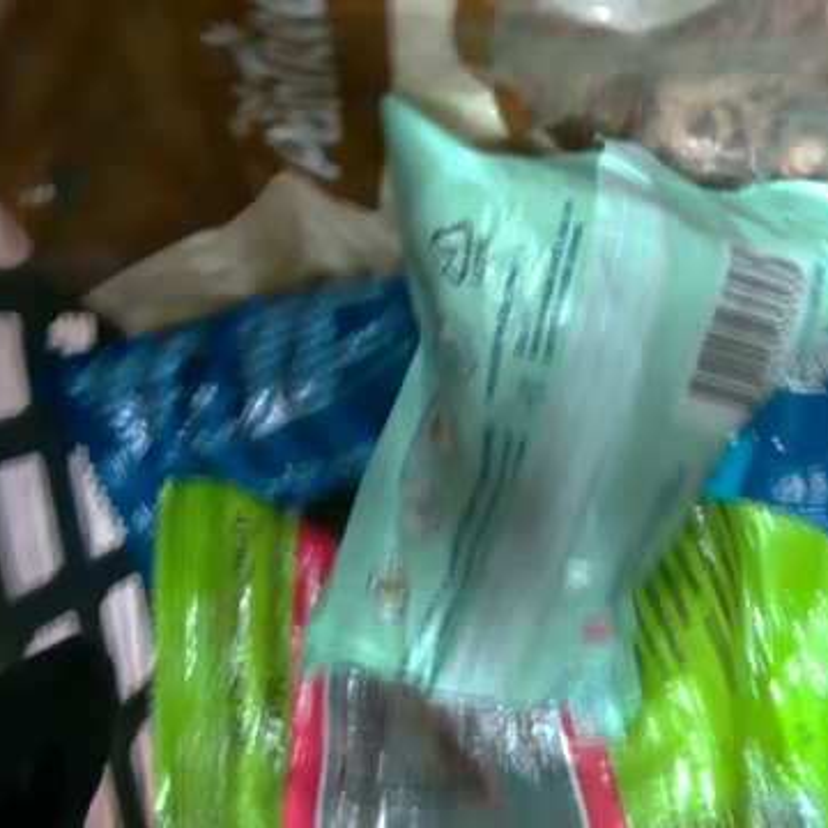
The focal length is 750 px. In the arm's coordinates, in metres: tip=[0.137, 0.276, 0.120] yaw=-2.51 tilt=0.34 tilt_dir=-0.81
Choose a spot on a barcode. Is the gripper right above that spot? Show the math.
Barcode: pixel (753, 325)
Going straight down, the gripper lands at: (500, 576)
Error right in the image ≈ 0.041 m
Error up in the image ≈ 0.046 m
Image right, in the arm's axes = (cos(yaw), sin(yaw)) = (cos(-2.51), sin(-2.51)) = (-0.807, -0.590)
Image up, in the arm's axes = (-sin(yaw), cos(yaw)) = (0.590, -0.807)
Move = error right × image right + error up × image up = 0.041 × (-0.807, -0.590) + 0.046 × (0.590, -0.807) = (-0.006, -0.061) m
New position = tip + move = (0.137, 0.276) + (-0.006, -0.061) = (0.131, 0.215) m
Length of the move = √((-0.006)² + (-0.061)²) = 0.061 m
Lined up (within 0.02 m)? 0.061 ≥ 0.02, so no
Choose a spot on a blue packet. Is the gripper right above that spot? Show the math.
Blue packet: pixel (242, 399)
Going straight down, the gripper lands at: (500, 576)
Error right in the image ≈ -0.057 m
Error up in the image ≈ 0.028 m
Image right, in the arm's axes = (cos(yaw), sin(yaw)) = (cos(-2.51), sin(-2.51)) = (-0.807, -0.590)
Image up, in the arm's axes = (-sin(yaw), cos(yaw)) = (0.590, -0.807)
Move = error right × image right + error up × image up = -0.057 × (-0.807, -0.590) + 0.028 × (0.590, -0.807) = (0.063, 0.011) m
New position = tip + move = (0.137, 0.276) + (0.063, 0.011) = (0.200, 0.287) m
Length of the move = √(0.063² + 0.011²) = 0.064 m
Lined up (within 0.02 m)? 0.064 ≥ 0.02, so no
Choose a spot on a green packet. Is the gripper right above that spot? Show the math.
Green packet: pixel (624, 290)
Going straight down, the gripper lands at: (500, 576)
Error right in the image ≈ 0.019 m
Error up in the image ≈ 0.051 m
Image right, in the arm's axes = (cos(yaw), sin(yaw)) = (cos(-2.51), sin(-2.51)) = (-0.807, -0.590)
Image up, in the arm's axes = (-sin(yaw), cos(yaw)) = (0.590, -0.807)
Move = error right × image right + error up × image up = 0.019 × (-0.807, -0.590) + 0.051 × (0.590, -0.807) = (0.015, -0.052) m
New position = tip + move = (0.137, 0.276) + (0.015, -0.052) = (0.152, 0.224) m
Length of the move = √(0.015² + (-0.052)²) = 0.054 m
Lined up (within 0.02 m)? 0.054 ≥ 0.02, so no
